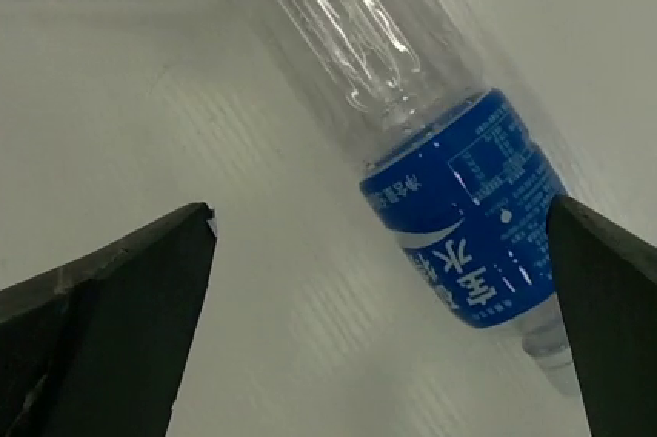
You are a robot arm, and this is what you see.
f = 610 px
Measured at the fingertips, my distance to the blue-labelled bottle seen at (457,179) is 2.3 inches.
